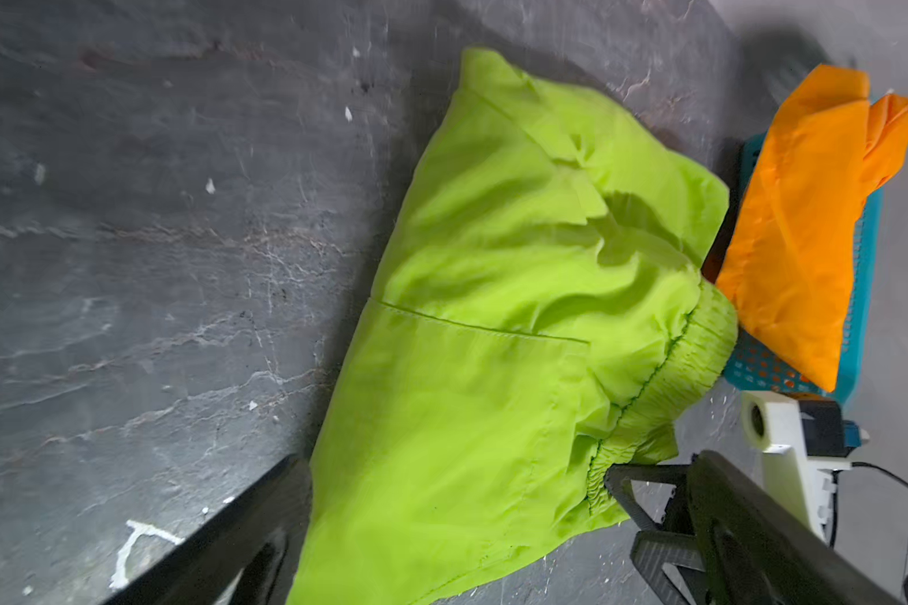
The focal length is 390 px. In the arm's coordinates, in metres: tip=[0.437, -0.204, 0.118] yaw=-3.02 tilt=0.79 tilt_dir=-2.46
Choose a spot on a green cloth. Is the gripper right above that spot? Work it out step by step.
Green cloth: at (546, 331)
Where the gripper would land: (359, 382)
Gap right in the image ≈ 0.089 m
Gap up in the image ≈ 0.009 m
Image right, in the arm's axes = (cos(yaw), sin(yaw)) = (cos(-3.02), sin(-3.02)) = (-0.993, -0.121)
Image up, in the arm's axes = (-sin(yaw), cos(yaw)) = (0.121, -0.993)
Move = gap right × image right + gap up × image up = 0.089 × (-0.993, -0.121) + 0.009 × (0.121, -0.993) = (-0.087, -0.020) m
New position = tip + move = (0.437, -0.204) + (-0.087, -0.020) = (0.350, -0.224) m
Length of the move = √((-0.087)² + (-0.020)²) = 0.089 m
Lined up (within 0.02 m)? 0.089 ≥ 0.02, so no
